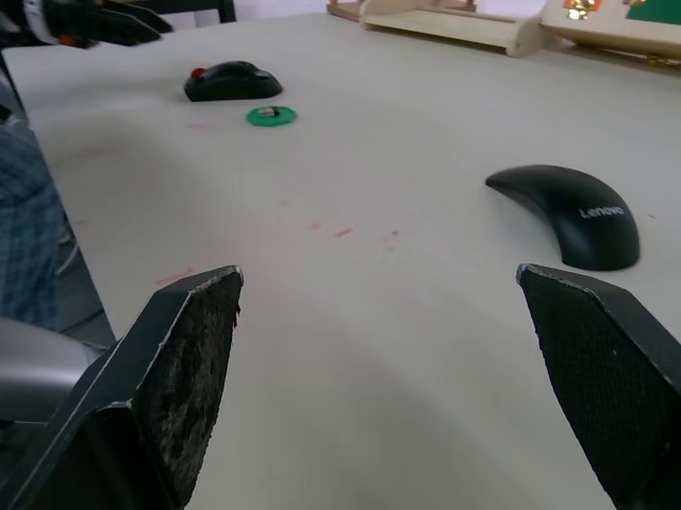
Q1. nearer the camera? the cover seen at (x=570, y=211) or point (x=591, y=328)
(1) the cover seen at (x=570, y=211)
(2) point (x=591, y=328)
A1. 2

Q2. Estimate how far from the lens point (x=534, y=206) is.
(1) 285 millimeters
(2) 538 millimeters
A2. 1

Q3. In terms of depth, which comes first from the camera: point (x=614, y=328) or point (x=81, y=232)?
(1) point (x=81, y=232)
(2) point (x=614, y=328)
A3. 2

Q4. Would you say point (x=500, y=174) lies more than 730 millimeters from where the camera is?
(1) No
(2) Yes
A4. 1

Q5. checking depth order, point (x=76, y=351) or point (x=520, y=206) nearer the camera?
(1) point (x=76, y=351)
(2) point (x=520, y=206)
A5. 2

